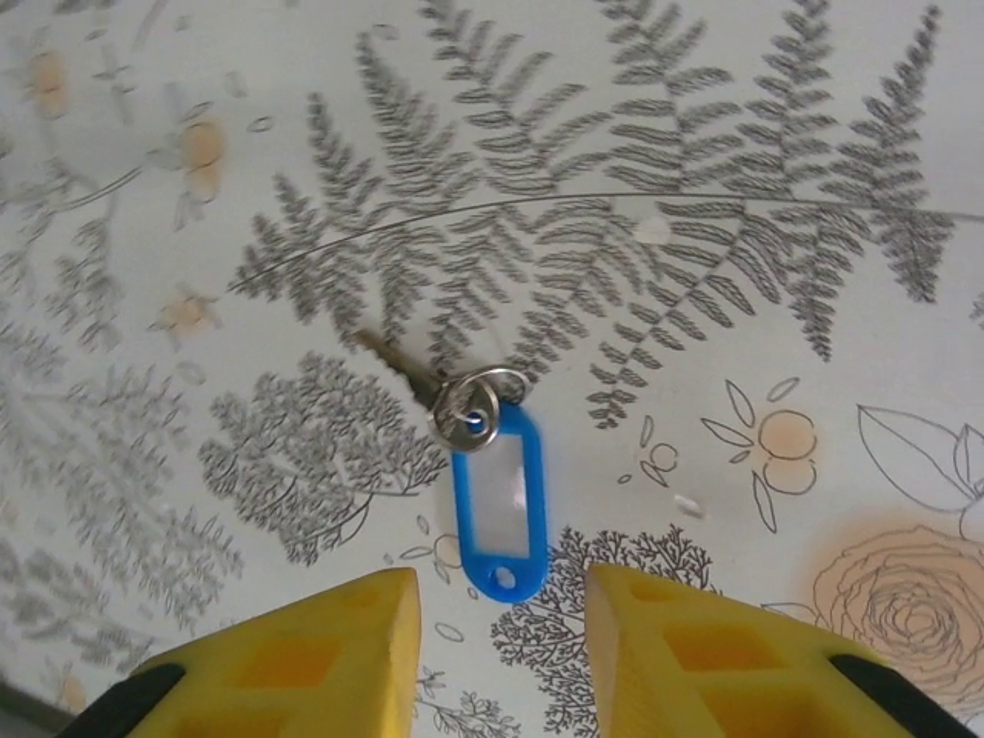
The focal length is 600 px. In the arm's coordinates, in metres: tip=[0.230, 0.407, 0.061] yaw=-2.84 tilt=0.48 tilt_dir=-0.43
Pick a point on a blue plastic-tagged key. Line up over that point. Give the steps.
Blue plastic-tagged key: at (495, 506)
Where the gripper would land: (574, 502)
Error right in the image ≈ -0.019 m
Error up in the image ≈ -0.003 m
Image right, in the arm's axes = (cos(yaw), sin(yaw)) = (cos(-2.84), sin(-2.84)) = (-0.955, -0.297)
Image up, in the arm's axes = (-sin(yaw), cos(yaw)) = (0.297, -0.955)
Move = error right · image right + error up · image up = -0.019 · (-0.955, -0.297) + (-0.003) · (0.297, -0.955) = (0.017, 0.009) m
Goal = tip + move = (0.230, 0.407) + (0.017, 0.009) = (0.247, 0.416) m
Length of the move = √(0.017² + 0.009²) = 0.019 m
Lined up before moving (within 0.02 m)? 0.019 < 0.02, so yes
